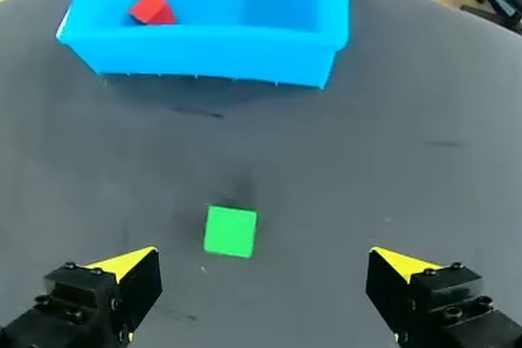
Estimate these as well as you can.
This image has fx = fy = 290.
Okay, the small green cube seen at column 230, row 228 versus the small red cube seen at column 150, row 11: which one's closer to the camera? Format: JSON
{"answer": "small green cube"}
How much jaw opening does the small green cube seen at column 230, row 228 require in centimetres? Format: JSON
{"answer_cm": 3.2}
